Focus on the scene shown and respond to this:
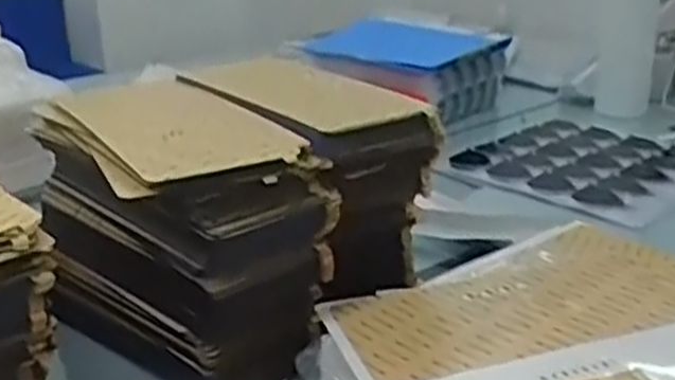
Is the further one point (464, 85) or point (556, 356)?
point (464, 85)

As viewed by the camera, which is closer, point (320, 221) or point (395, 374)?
point (395, 374)

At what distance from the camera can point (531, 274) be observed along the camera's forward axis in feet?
2.443

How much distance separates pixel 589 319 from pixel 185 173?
345mm

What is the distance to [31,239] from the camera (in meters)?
0.589

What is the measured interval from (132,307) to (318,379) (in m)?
0.186

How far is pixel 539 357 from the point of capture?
62.2 cm

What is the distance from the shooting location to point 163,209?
0.651 metres

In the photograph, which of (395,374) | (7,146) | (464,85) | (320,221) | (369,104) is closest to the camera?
(395,374)

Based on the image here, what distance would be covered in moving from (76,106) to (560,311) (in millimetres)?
478

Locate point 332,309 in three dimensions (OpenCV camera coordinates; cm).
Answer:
(-0.5, 10.3, 70.6)

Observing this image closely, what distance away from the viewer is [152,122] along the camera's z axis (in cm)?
73.3

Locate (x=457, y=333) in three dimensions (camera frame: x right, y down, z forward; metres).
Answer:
(0.096, 0.115, 0.656)

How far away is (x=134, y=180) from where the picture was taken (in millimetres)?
627

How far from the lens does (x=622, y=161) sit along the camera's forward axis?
1194 millimetres

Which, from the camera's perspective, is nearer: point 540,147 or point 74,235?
point 74,235

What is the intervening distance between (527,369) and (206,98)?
1.345 feet

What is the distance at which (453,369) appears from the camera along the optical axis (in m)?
0.621

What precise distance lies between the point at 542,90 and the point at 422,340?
42.68 inches

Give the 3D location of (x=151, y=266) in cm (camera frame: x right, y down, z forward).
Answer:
(-15.6, 6.4, 68.9)

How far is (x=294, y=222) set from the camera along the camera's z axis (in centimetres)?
67.2

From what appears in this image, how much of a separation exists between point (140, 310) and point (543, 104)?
1.019m

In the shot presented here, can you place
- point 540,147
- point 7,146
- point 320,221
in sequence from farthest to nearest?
point 540,147 > point 7,146 > point 320,221
